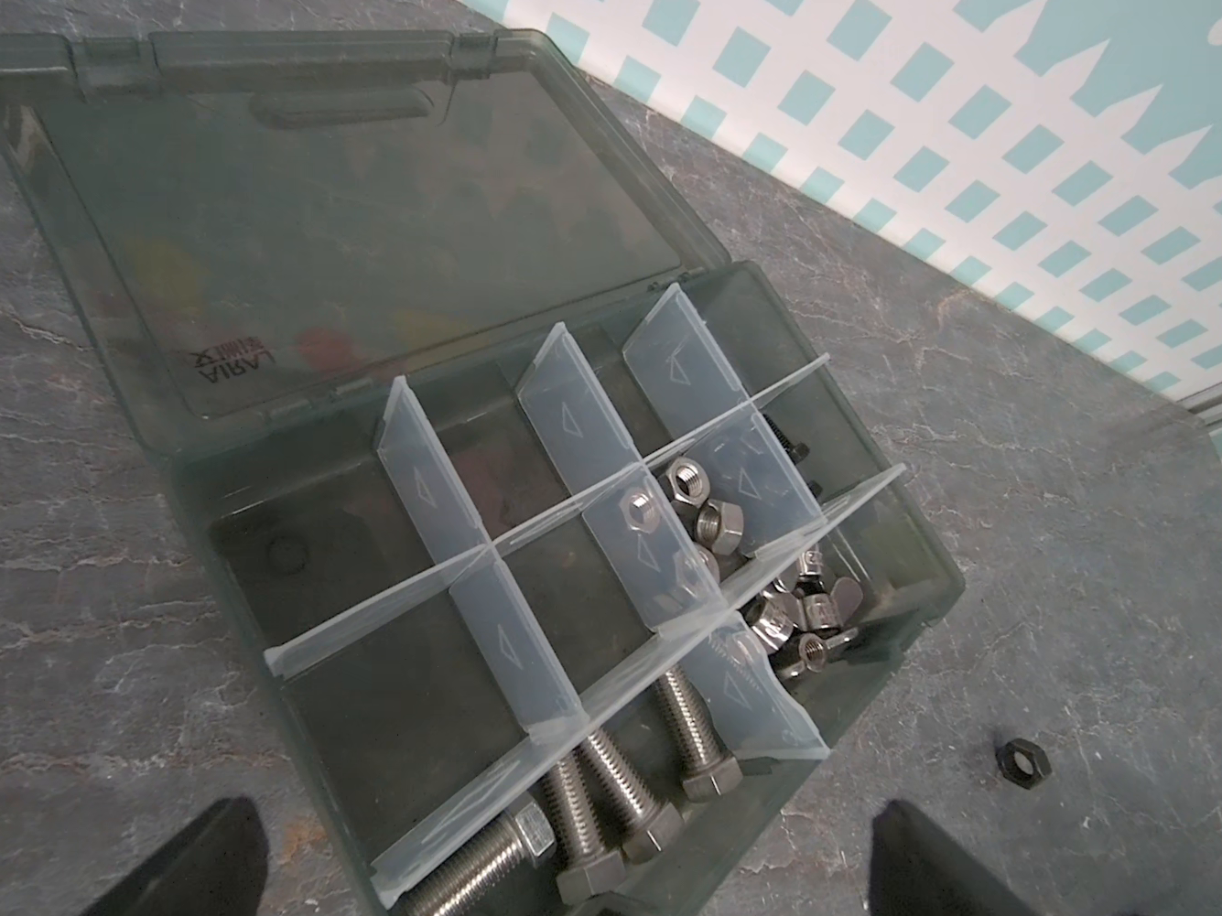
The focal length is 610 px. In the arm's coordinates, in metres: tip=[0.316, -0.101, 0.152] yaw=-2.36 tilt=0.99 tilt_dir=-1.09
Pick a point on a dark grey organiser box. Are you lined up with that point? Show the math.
Dark grey organiser box: at (934, 567)
Spot straight below the gripper: (385, 826)
Gap right in the picture ~ 0.258 m
Gap up in the picture ~ 0.107 m
Picture right, in the arm's axes = (cos(yaw), sin(yaw)) = (cos(-2.36), sin(-2.36)) = (-0.710, -0.704)
Picture up, in the arm's axes = (-sin(yaw), cos(yaw)) = (0.704, -0.710)
Move = gap right * picture right + gap up * picture up = 0.258 * (-0.710, -0.704) + 0.107 * (0.704, -0.710) = (-0.108, -0.258) m
Target = tip + move = (0.316, -0.101) + (-0.108, -0.258) = (0.208, -0.359) m
Distance to move = sqrt((-0.108)**2 + (-0.258)**2) = 0.280 m
Lined up (within 0.02 m)? 0.280 >= 0.02, so no
